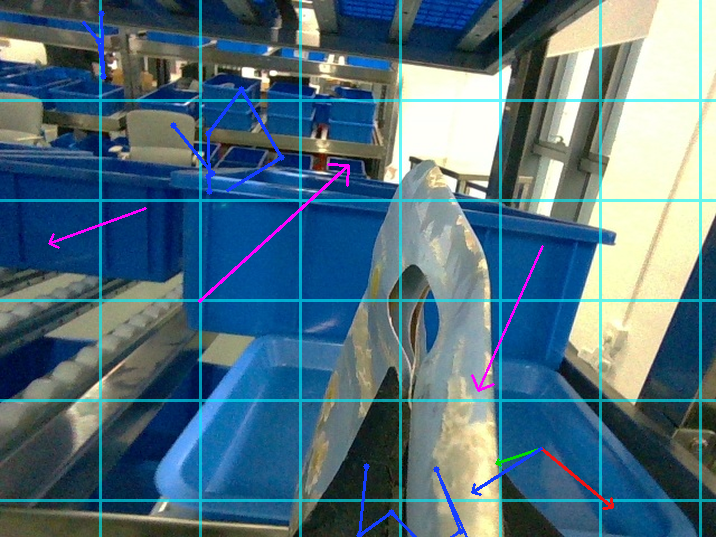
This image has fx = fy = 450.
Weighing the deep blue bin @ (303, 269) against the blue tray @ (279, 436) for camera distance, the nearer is the blue tray.
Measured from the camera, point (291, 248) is 46.1 centimeters away.
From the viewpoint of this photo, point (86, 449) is 31.6 centimeters away.
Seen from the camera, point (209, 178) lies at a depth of 43.6 centimeters.
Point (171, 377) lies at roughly 43.5 centimeters from the camera.
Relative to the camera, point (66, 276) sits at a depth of 78.3 centimeters.
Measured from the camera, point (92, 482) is 31.2 centimeters away.
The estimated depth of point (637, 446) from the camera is 39.7 centimeters.
